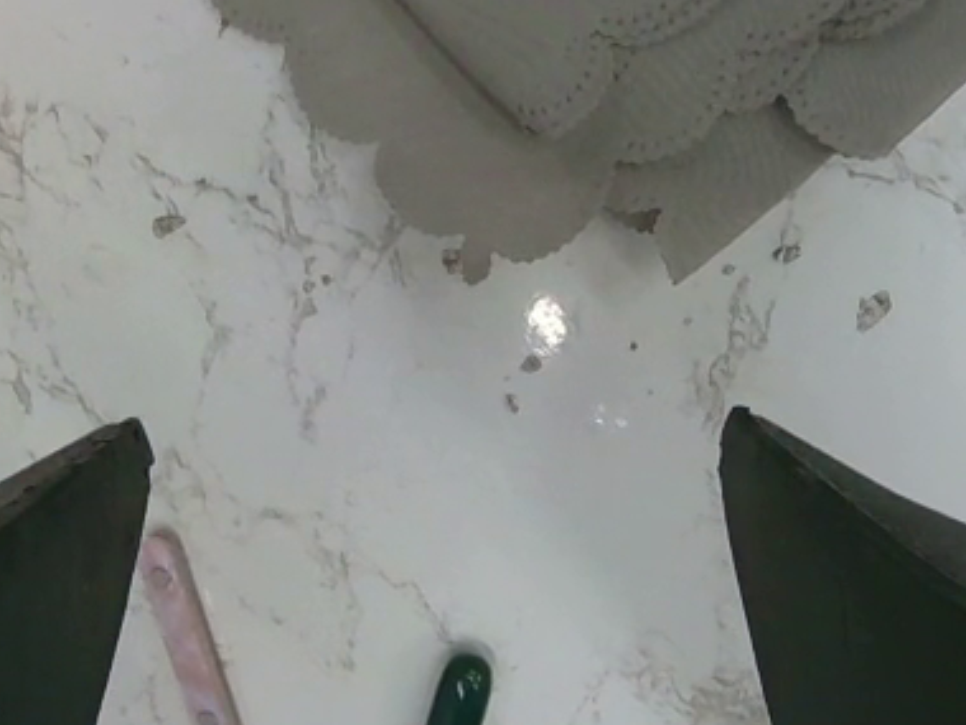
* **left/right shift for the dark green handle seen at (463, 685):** 8mm right
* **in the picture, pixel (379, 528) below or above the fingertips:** below
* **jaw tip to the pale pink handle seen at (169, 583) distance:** 175mm
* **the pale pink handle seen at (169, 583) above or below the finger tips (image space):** below
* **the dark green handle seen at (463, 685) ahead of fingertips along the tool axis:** 16mm
